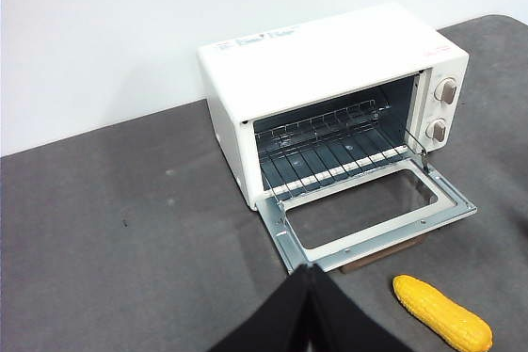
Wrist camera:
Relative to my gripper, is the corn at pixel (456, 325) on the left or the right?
right
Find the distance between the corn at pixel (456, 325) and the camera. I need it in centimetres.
50.9
